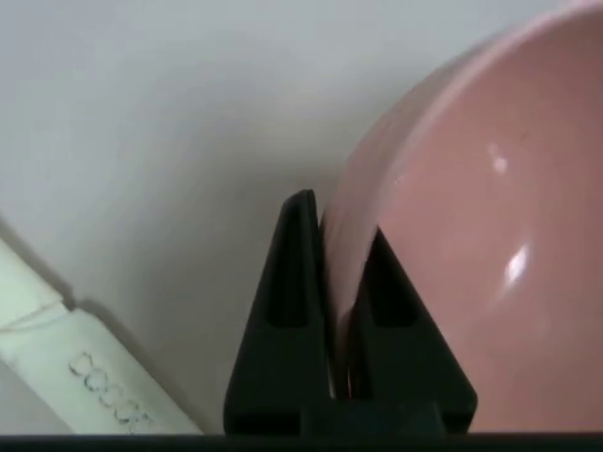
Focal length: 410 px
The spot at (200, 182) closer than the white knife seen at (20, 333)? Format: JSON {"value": false}
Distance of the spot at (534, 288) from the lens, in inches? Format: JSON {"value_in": 6.2}
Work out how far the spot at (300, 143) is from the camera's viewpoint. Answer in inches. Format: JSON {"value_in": 7.4}
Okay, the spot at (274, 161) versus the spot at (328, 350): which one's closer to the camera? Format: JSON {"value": "spot at (328, 350)"}
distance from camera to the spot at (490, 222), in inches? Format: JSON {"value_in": 6.0}
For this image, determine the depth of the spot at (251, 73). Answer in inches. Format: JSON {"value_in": 7.4}
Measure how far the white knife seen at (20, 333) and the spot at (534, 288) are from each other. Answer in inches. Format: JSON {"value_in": 7.0}
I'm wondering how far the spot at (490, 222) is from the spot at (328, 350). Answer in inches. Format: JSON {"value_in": 3.9}
